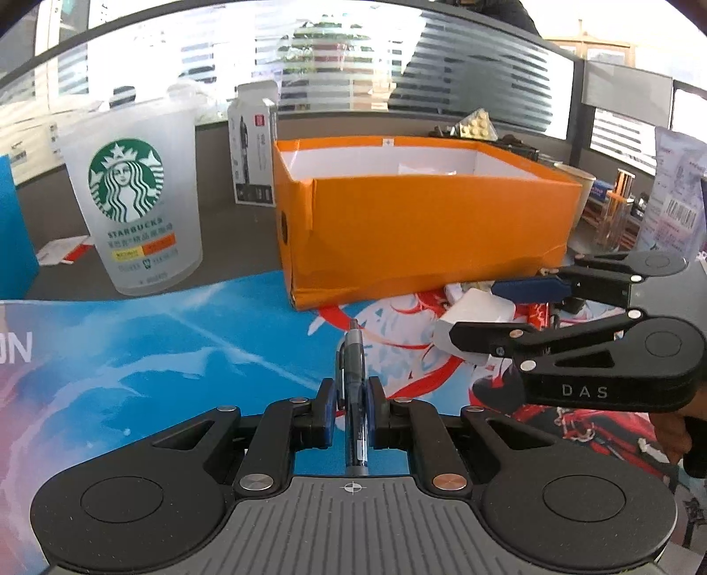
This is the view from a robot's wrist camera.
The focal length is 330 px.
Not the pixel distance, the real one: how far is the paper cup located at (587,185) from the dark pen located at (354,375)?
About 49.1 cm.
How far does the paper cup located at (587,185) lie from the point of view of this shot?
About 39.5 cm.
Which of the two, the dark pen located at (354,375) or the white pen carton located at (254,151), is further from the camera?
The white pen carton.
How much is the distance from the white pen carton located at (254,151) to the spot at (307,192)?
About 26.6 cm.
When you look at this photo, can you tell me which of the two, the open orange box located at (420,221) or the spot at (434,462), is positioned farther away from the camera that took it?
The open orange box located at (420,221).
How far into the scene is the spot at (225,73), counting from the camera?
About 36.8 cm.
